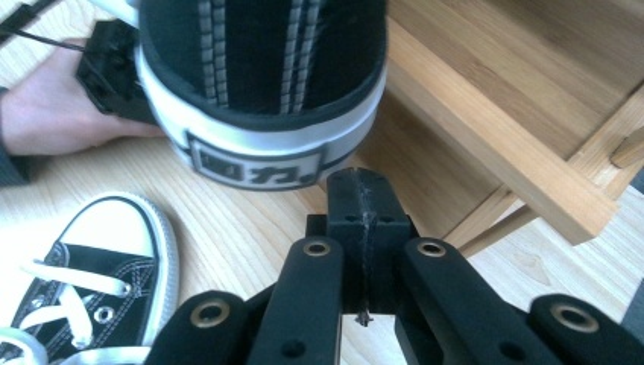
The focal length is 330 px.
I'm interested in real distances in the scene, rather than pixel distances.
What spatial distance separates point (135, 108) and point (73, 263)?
11.0cm

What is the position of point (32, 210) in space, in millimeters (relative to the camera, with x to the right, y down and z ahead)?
(-239, 24, 271)

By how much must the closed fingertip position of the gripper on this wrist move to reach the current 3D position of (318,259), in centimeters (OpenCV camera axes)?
(-1.0, 1.0, -4.1)

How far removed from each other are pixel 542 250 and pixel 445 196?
0.107 m

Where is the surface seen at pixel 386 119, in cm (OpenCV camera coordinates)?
(7.3, -7.0, 36.9)

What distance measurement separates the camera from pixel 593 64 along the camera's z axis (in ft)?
0.529

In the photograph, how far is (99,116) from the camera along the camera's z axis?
0.796 ft

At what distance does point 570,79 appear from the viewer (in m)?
0.152

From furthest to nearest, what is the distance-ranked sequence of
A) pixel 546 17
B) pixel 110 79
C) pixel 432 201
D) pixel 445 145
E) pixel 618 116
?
1. pixel 445 145
2. pixel 432 201
3. pixel 110 79
4. pixel 546 17
5. pixel 618 116

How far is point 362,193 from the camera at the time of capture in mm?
98

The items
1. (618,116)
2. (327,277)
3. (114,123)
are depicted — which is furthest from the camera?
(114,123)

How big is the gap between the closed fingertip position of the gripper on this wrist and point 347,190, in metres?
0.011

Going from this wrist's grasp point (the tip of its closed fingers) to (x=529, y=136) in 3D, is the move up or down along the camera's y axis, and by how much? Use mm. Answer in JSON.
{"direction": "up", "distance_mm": 24}

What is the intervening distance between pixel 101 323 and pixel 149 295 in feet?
0.099

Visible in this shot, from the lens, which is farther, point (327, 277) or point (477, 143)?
point (477, 143)

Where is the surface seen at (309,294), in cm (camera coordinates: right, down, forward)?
(-0.2, 2.0, 6.0)

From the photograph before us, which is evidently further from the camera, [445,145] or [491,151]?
[445,145]

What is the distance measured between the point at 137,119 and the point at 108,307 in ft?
0.426

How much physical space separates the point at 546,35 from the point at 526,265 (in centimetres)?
22.4

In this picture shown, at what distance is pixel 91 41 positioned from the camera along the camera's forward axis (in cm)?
21.5

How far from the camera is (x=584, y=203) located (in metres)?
0.113

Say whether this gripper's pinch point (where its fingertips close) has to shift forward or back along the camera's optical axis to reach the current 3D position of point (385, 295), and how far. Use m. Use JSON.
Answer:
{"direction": "back", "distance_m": 0.029}

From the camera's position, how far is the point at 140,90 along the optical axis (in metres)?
0.226

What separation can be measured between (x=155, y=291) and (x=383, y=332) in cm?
17.4

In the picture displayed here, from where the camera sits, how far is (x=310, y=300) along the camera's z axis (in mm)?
59

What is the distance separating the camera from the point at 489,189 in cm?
34.1

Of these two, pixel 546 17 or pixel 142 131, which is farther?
pixel 142 131
